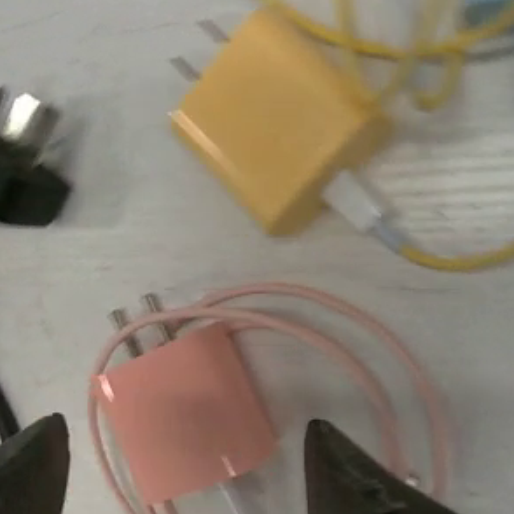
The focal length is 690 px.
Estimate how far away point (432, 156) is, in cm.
18.1
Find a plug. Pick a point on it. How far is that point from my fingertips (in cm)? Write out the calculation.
Where the fingertips would meet: pixel (184, 432), depth: about 14.9 cm
Plug: pixel (273, 119), depth: about 17.1 cm
Forward = object depth - fingertip depth = 17.1 - 14.9 = 2.2 cm
Right of the fingertips: about 2.1 cm
Down from the fingertips: about -7.6 cm
Straight-line distance = sqrt(forward^2 + right^2 + down^2) = sqrt(2.2^2 + 2.1^2 + (-7.6)^2) = 8.2 cm
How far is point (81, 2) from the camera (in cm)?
21.8
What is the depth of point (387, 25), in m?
0.18
